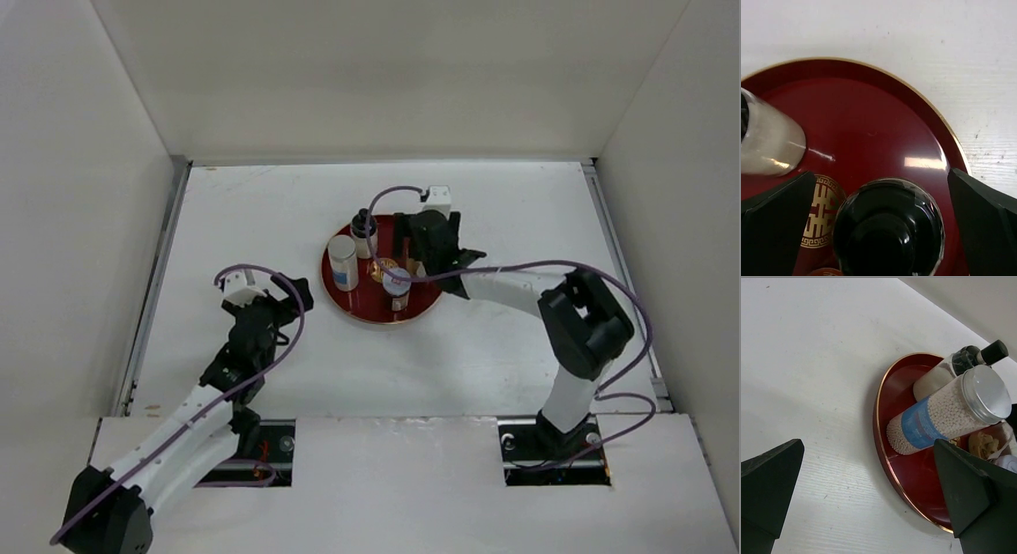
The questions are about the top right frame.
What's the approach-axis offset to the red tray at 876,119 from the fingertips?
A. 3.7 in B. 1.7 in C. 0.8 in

A. 3.7 in

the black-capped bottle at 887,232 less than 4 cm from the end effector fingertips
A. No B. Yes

A. No

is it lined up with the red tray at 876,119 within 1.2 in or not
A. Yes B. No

B. No

